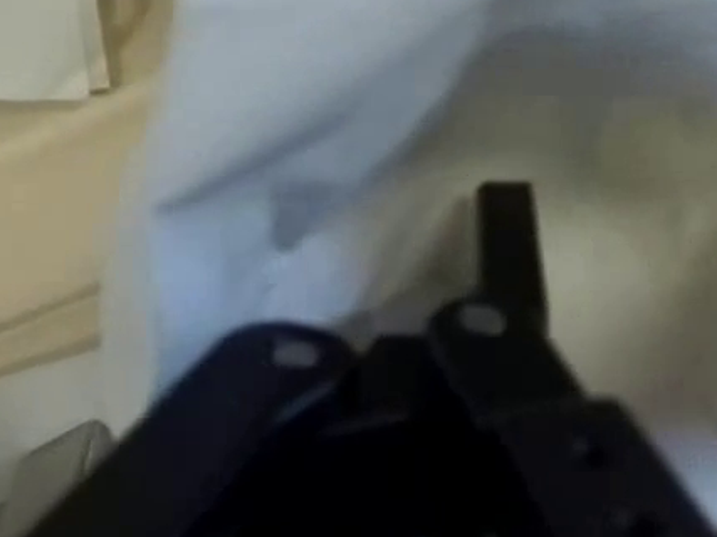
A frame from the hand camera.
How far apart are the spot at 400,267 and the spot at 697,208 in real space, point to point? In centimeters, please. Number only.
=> 4.3
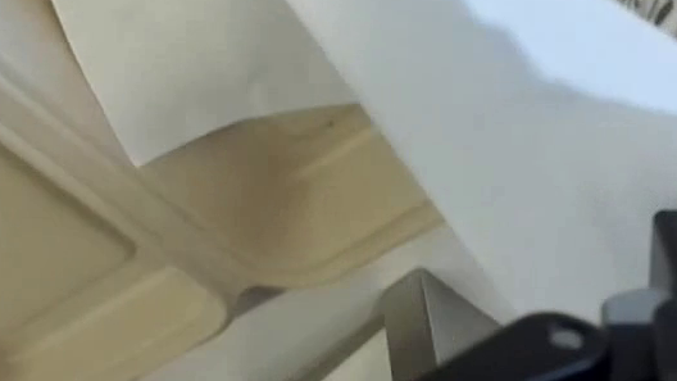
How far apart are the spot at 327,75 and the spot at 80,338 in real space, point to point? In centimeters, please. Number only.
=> 16.0
